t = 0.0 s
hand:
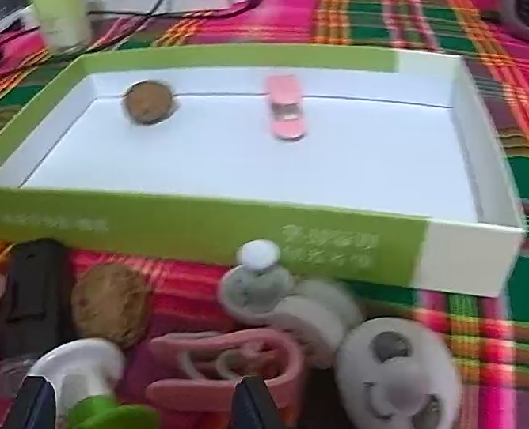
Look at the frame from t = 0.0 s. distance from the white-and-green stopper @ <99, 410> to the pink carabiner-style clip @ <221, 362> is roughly 42 mm
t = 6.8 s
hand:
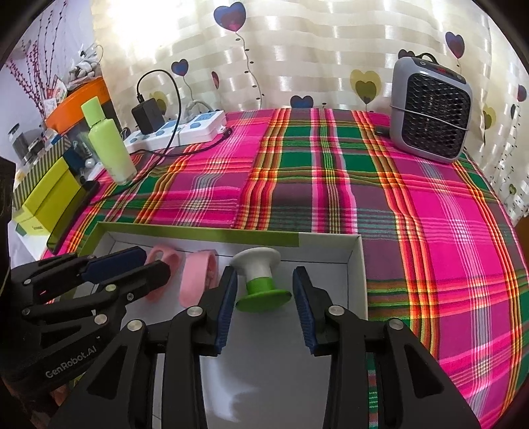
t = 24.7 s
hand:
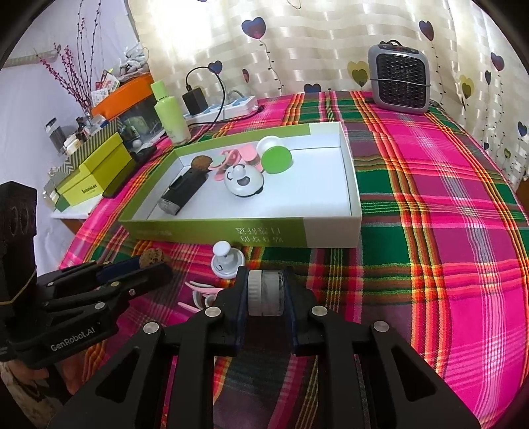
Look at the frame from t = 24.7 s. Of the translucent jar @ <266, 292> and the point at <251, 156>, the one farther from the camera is the point at <251, 156>.
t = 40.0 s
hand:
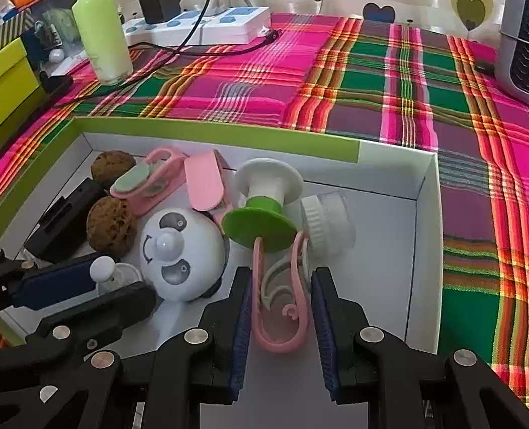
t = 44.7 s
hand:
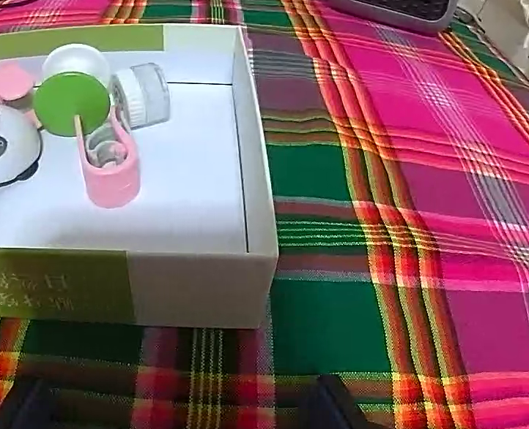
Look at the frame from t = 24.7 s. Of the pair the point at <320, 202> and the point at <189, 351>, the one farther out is the point at <320, 202>.
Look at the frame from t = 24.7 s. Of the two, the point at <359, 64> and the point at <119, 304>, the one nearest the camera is the point at <119, 304>.
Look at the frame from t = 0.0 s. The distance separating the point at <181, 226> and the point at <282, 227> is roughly 39 mm.
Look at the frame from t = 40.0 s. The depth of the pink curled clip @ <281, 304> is 119 mm.
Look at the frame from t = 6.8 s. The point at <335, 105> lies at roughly 348 mm from the camera.
